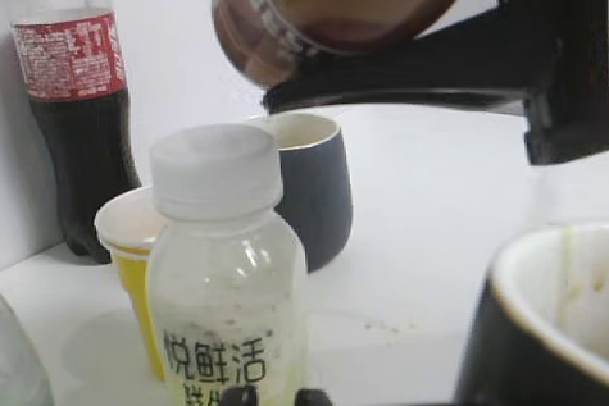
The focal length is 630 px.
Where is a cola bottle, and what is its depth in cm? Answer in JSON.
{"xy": [82, 108], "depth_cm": 39.3}
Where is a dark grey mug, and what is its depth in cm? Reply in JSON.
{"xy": [310, 186], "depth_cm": 37.8}
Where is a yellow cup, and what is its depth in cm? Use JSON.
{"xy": [135, 274], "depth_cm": 28.9}
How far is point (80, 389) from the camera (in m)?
0.316
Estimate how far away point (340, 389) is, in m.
0.304
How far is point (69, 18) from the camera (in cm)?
37.7
